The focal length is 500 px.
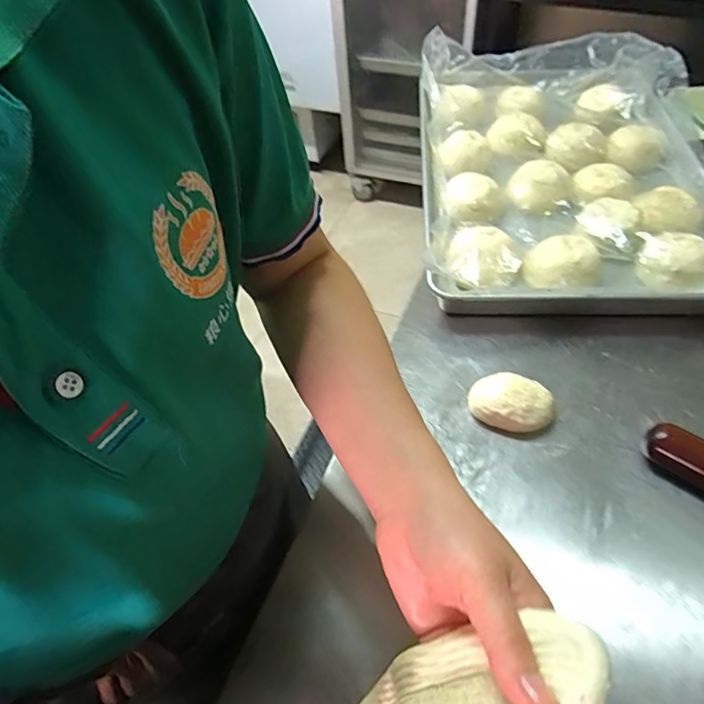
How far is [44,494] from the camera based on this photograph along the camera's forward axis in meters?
0.186

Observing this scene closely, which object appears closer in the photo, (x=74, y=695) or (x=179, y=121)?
(x=179, y=121)

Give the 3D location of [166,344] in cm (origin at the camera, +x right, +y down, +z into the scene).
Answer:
(-7.8, -0.2, 21.7)

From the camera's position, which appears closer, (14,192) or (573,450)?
(14,192)

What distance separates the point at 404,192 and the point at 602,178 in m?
1.538

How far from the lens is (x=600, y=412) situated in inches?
20.01

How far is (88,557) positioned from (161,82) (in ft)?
0.648

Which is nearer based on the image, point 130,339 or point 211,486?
point 130,339

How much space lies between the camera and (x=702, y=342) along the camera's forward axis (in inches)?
22.02

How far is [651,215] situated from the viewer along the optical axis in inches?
25.33

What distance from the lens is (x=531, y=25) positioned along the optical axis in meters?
1.765

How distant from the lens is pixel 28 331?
0.176 meters

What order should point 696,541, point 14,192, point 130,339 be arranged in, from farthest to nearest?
point 696,541
point 130,339
point 14,192

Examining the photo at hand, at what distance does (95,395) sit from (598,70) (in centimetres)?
104.5

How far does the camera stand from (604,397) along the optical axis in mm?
520

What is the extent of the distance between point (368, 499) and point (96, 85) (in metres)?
0.233

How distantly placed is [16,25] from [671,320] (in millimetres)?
639

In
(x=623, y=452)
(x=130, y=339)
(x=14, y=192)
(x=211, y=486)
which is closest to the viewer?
(x=14, y=192)

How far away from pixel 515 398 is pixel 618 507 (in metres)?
0.136

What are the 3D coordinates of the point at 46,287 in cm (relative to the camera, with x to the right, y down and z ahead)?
(-10.6, -2.2, 18.2)

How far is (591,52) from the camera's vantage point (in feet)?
3.058

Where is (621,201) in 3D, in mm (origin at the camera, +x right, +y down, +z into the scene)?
(356, -197, 649)

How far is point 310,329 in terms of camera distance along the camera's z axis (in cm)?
35.1
